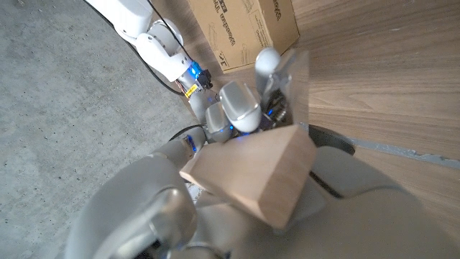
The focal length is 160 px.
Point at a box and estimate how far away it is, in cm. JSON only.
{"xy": [244, 25], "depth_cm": 24.0}
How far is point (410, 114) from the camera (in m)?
0.23
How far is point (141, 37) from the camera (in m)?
0.31
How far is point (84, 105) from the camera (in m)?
0.65
